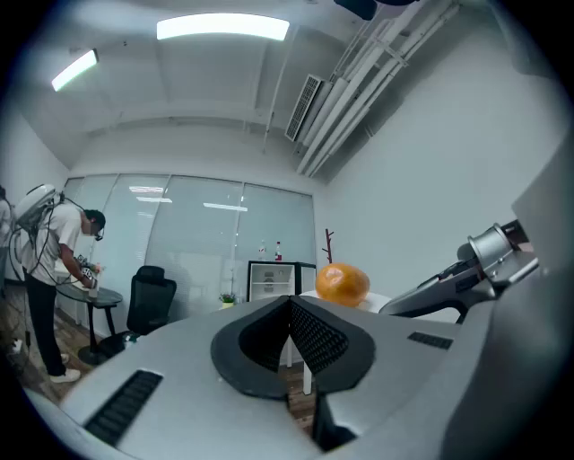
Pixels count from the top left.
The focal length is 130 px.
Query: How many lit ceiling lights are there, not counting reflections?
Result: There are two lit ceiling lights.
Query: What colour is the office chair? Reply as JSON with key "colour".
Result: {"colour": "black"}
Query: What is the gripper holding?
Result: Nothing
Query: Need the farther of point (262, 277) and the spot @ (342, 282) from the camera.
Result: point (262, 277)
